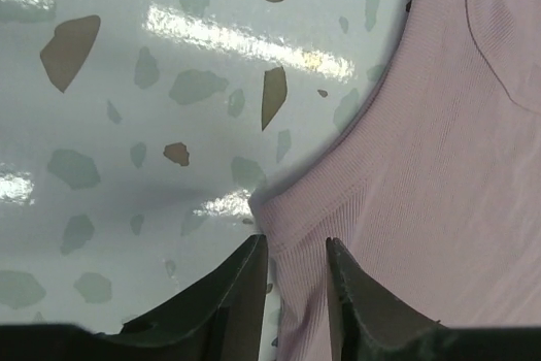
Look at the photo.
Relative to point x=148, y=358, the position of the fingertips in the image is higher.
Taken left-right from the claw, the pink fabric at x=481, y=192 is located 4.4 inches right.
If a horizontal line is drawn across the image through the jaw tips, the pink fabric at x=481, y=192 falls above it.
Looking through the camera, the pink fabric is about 9.8 inches away.
